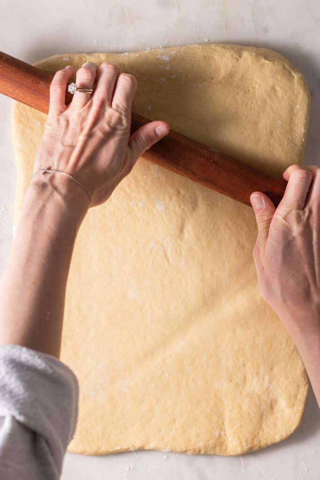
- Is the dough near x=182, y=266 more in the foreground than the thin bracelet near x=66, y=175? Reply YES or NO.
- NO
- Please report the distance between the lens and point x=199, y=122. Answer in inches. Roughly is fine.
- 30 in
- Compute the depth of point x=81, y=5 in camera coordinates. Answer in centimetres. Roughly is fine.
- 83 cm
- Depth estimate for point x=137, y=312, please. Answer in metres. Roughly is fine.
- 0.75 m
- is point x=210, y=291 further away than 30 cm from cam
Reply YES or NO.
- YES
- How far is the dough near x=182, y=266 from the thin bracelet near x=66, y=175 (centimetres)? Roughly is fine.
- 19 cm
